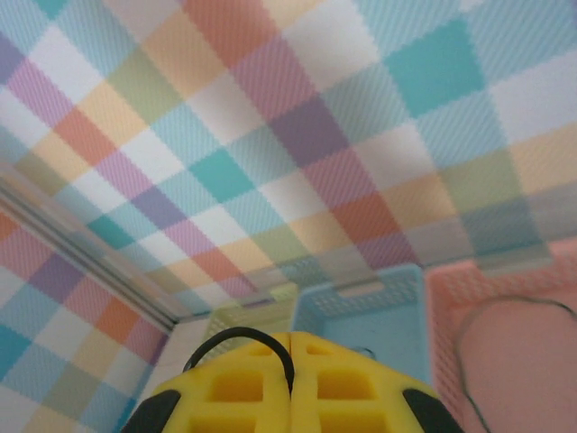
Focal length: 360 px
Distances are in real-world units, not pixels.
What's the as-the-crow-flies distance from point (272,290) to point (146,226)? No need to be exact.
0.30 m
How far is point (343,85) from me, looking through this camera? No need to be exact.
0.44 m
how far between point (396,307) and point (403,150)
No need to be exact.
0.25 m
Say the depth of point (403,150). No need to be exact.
0.48 m
